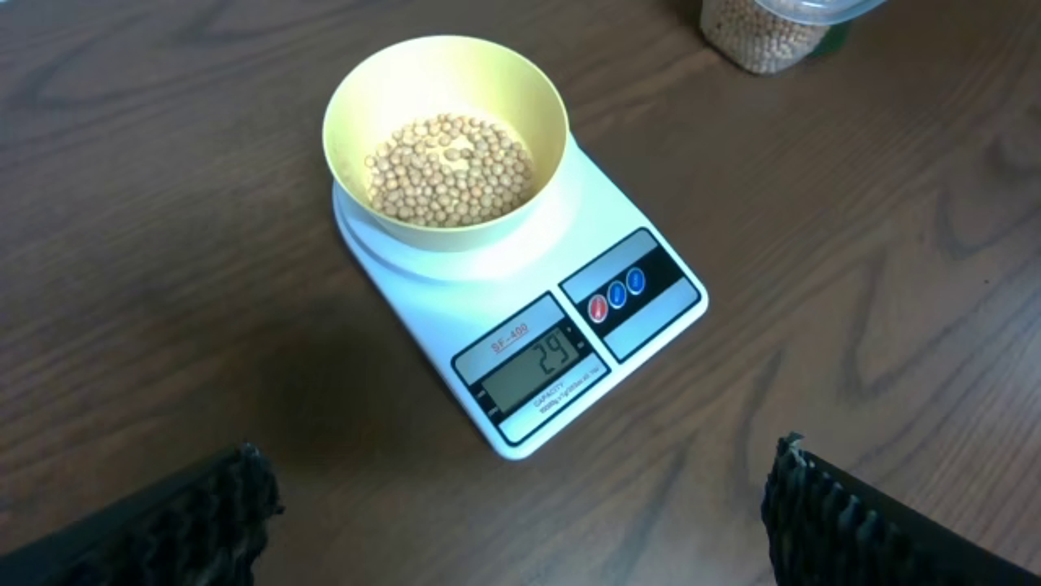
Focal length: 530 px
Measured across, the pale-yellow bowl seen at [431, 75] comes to 11.6 cm.
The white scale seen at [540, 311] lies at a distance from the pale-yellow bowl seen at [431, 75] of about 14.2 cm.
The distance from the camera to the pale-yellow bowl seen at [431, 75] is 28.9 cm.
